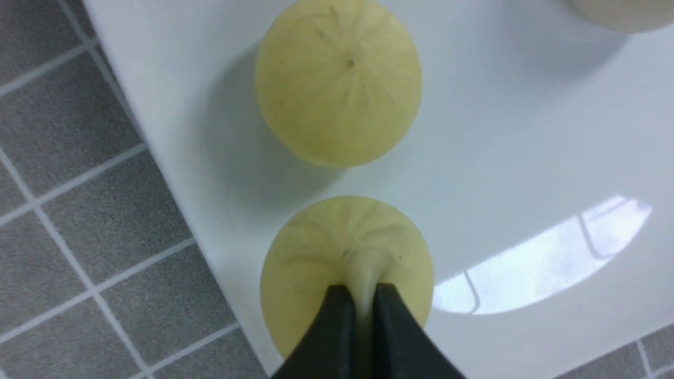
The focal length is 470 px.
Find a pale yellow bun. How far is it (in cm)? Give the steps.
Position in the image: (337, 79)
Edge pixels: (255, 84), (422, 84)
Size in the image = 422 − 255 = 167 px
Actual size ≈ 5.0 cm
Distance from the camera = focal length × actual size / size in the image = 470 × 5.0 / 167 = 14.1 cm
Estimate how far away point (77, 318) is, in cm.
18.1
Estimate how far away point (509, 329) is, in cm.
19.7
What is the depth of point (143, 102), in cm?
15.6
